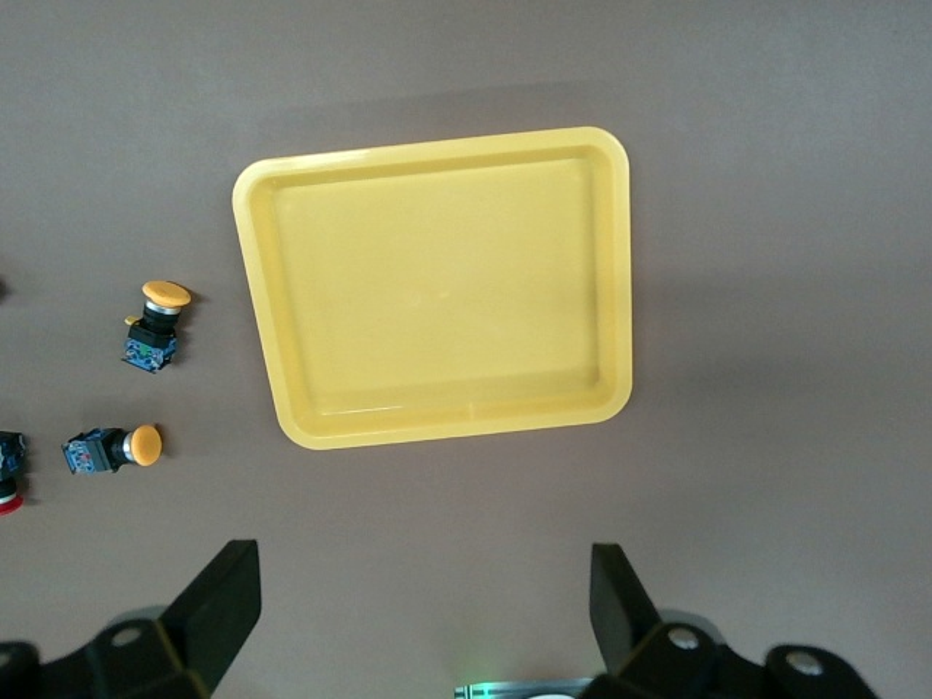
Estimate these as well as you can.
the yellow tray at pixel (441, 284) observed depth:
20.5 inches
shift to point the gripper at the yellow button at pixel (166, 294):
left by 10.0 inches, up by 2.8 inches
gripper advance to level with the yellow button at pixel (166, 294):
13.6 inches
